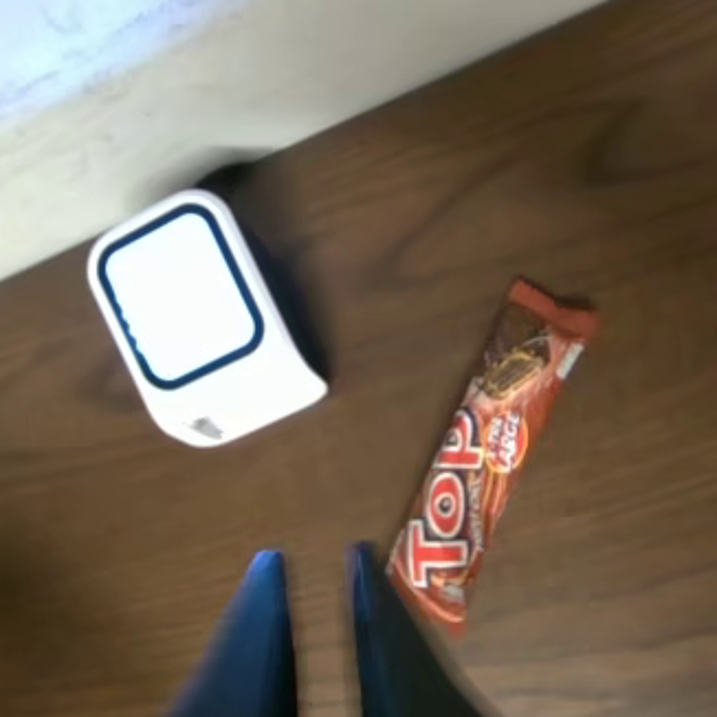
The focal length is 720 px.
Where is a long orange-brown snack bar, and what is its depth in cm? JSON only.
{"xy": [539, 337], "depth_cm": 38.4}
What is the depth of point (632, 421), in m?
0.362
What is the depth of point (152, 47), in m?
0.350
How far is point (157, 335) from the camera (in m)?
0.380
